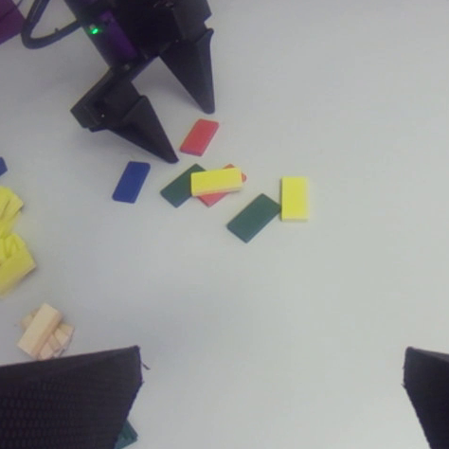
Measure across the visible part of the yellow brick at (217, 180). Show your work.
Real size ≈ 4.3 cm
Edge pixels: (190, 184), (242, 177)
Apparent size = √((242 − 190)² + (184 − 177)²) = 52 px
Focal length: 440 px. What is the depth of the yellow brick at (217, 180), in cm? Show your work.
Depth = focal length × real size ÷ apparent size = 440 × 4.3 ÷ 52 = 36.4 cm
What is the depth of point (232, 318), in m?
0.303
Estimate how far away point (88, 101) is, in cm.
28.5
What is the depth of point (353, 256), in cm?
32.9
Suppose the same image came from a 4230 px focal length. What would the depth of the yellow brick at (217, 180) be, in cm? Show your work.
Depth = focal length × real size ÷ apparent size = 4230 × 4.3 ÷ 52 = 349.8 cm
